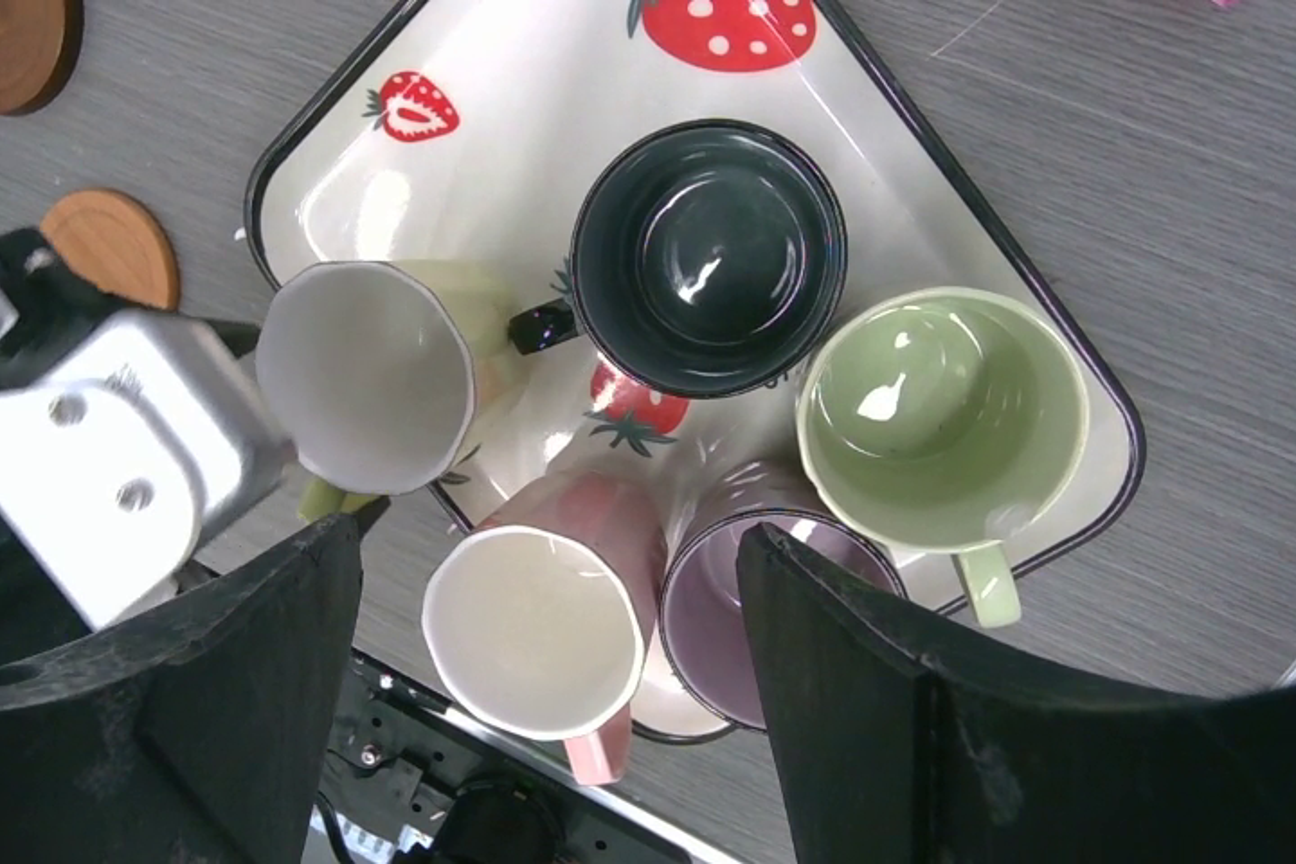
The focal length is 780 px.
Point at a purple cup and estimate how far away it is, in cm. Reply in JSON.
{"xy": [765, 494], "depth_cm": 28.9}
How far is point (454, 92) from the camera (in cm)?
34.9
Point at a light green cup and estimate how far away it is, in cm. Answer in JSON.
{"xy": [940, 414], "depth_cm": 32.4}
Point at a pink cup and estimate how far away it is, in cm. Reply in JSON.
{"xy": [542, 585], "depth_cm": 28.7}
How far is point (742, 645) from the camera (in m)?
0.307
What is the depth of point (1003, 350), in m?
0.293
